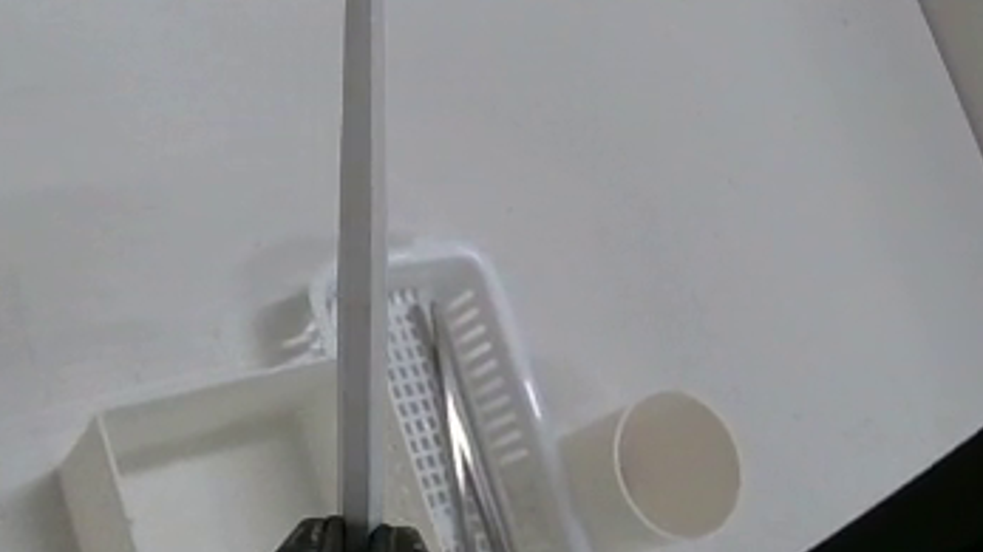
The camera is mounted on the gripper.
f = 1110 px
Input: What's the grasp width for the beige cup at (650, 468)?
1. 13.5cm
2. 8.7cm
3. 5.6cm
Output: 2
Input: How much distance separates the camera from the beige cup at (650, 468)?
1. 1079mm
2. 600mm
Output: 2
